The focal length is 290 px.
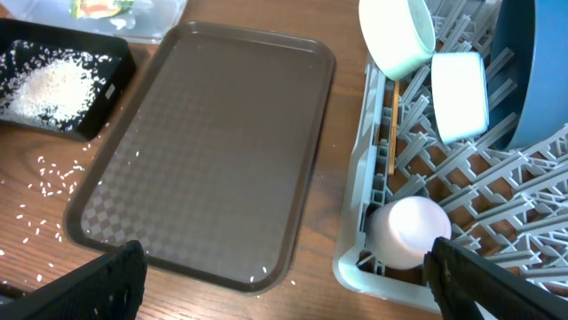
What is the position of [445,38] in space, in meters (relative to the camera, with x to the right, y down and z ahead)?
(0.276, -0.202, 0.482)

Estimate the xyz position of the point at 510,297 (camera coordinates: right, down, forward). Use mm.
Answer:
(50, 30, 62)

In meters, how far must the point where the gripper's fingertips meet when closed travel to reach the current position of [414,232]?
0.215

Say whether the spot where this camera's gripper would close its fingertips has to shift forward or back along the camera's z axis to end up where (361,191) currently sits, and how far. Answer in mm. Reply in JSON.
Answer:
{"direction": "forward", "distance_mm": 205}

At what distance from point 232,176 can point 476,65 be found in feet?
1.055

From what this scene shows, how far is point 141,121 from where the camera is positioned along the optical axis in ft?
1.450

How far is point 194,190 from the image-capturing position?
0.392 metres

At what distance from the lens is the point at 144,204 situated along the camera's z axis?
1.265 ft

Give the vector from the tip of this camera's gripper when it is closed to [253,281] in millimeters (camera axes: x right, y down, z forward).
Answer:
(-33, 111, 247)

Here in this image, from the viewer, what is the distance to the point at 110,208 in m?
0.384

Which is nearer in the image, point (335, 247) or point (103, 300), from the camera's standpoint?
point (103, 300)

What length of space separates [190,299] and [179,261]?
0.045 meters

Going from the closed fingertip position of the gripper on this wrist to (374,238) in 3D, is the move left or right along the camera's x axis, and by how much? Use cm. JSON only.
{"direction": "right", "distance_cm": 9.8}

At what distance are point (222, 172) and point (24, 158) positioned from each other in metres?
0.298

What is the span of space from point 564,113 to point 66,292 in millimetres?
387

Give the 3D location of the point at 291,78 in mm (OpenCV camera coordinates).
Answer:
(17, -130, 470)

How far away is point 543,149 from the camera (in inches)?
15.47

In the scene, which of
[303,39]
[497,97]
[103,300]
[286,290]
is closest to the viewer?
[103,300]

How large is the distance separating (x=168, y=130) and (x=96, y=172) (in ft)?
0.373

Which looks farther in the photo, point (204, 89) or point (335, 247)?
point (204, 89)

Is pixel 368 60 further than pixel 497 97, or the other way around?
pixel 368 60

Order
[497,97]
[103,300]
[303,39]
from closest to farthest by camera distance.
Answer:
[103,300], [497,97], [303,39]

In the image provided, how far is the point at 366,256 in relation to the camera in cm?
34.4

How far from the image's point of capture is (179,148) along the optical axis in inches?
16.52

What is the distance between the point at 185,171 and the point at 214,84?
15.3 cm

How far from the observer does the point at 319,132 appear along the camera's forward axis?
428 mm

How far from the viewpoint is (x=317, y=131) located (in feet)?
1.395
